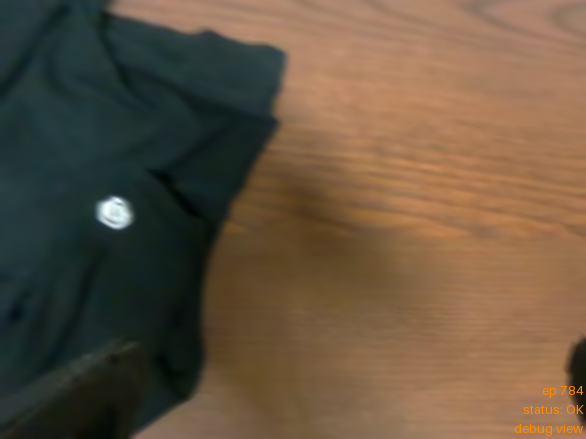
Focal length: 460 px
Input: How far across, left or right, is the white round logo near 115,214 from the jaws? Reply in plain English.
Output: Seen from the wrist camera, the white round logo near 115,214 is offset from the fingertips by 14.3 centimeters left.
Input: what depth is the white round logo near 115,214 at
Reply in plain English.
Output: The white round logo near 115,214 appears at a camera distance of 26.5 centimeters.
